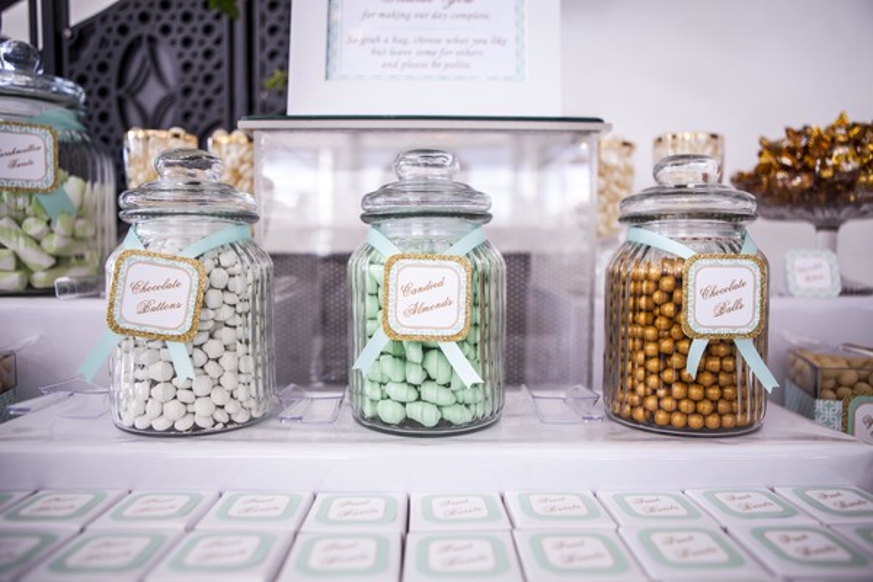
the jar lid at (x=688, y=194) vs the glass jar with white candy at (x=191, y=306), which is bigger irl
The glass jar with white candy

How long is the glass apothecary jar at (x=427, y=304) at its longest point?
0.207 m

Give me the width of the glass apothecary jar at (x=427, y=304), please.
0.111 m

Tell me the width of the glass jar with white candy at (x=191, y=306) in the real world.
0.117 m

